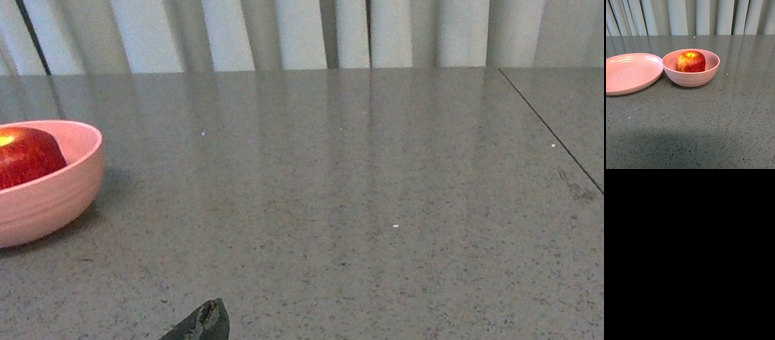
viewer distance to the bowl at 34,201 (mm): 310
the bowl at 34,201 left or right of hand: left
